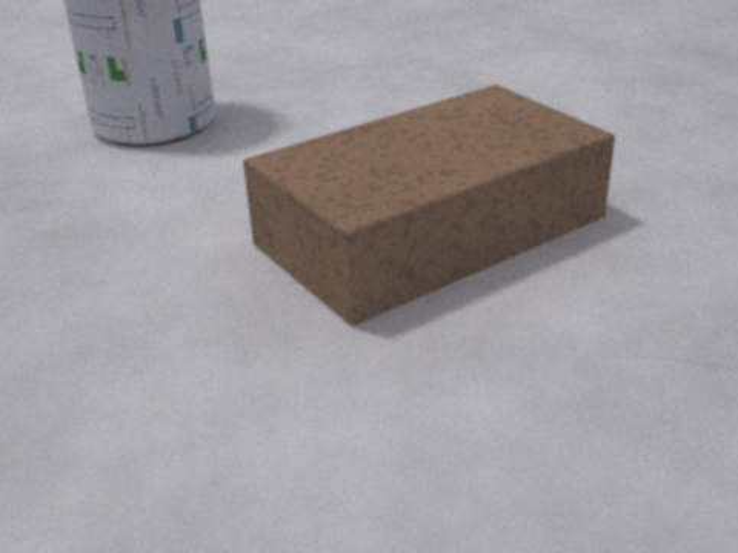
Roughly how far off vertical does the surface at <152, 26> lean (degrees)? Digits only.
0
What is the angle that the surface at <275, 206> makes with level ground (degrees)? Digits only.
90
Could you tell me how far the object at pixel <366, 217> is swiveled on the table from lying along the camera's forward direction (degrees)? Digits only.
57
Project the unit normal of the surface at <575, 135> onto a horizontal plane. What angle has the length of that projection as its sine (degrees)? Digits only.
0
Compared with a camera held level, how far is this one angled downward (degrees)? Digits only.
33
